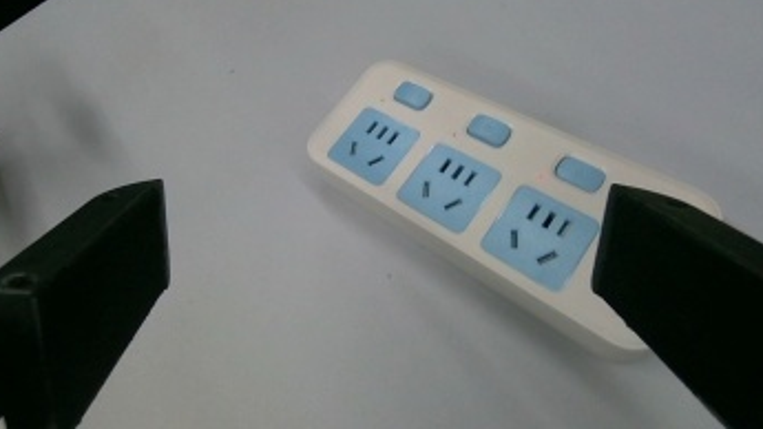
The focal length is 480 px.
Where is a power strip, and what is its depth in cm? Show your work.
Location: (492, 184)
Edges: (466, 269), (541, 124)
Apparent span = √((541 − 466)² + (269 − 124)²) = 163 px
Real span ≈ 7.2 cm
Distance from the camera = focal length × real span ÷ apparent span = 480 × 7.2 ÷ 163 = 21.2 cm
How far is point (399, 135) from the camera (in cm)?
22.9
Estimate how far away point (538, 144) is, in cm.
20.7
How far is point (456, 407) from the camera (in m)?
0.191
